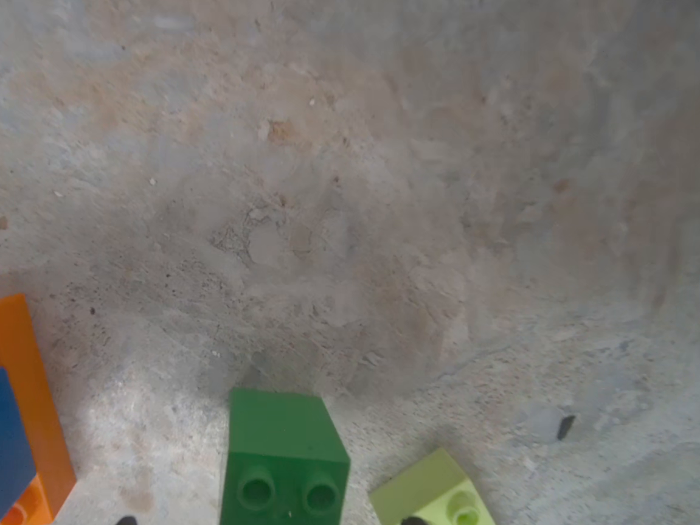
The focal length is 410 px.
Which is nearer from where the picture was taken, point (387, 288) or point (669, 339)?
point (387, 288)

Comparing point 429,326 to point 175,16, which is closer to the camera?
point 175,16

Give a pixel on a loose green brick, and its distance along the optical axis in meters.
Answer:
[280, 484], 0.098 meters

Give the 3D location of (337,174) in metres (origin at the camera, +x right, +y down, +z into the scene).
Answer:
(-0.005, -0.025, 0.132)

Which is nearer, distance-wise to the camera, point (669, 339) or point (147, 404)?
point (147, 404)

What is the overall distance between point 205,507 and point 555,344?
0.135 metres

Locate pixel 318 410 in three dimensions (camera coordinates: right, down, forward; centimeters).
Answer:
(-1.1, 4.4, 12.8)

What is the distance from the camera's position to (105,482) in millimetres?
122

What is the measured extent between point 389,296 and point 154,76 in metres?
0.096

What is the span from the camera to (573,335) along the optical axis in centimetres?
16.1

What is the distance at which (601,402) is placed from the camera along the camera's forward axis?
16.8 centimetres

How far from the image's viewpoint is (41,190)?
0.109 metres

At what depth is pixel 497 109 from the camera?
0.143 m

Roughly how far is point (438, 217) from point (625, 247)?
0.221ft

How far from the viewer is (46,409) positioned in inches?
4.35

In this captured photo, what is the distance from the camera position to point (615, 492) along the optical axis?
0.574 feet

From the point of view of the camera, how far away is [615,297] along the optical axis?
16.3 cm

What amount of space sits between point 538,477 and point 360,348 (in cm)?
8.6
